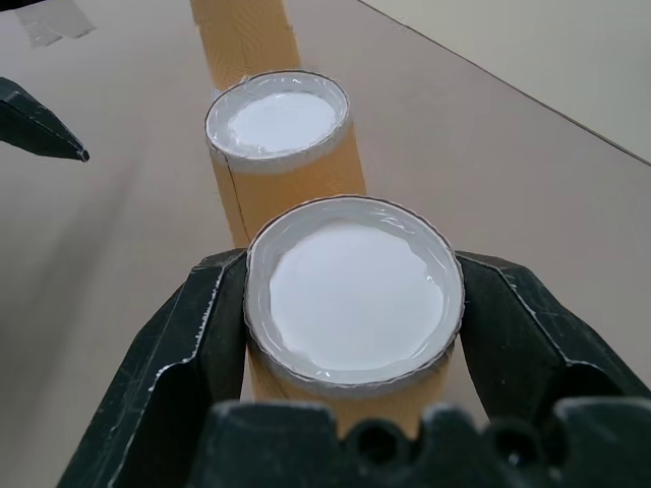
Query: Is the distance from the camera to pixel (x=239, y=203) smaller than the distance from the camera to pixel (x=209, y=41)?
Result: Yep
Query: Find which of pixel (x=422, y=117) and pixel (x=543, y=302) lies farther from the camera.
Result: pixel (x=422, y=117)
Query: Where along the depth axis is pixel (x=456, y=66), counting from the camera, in cm? Leave out the unit.
Result: 30.4
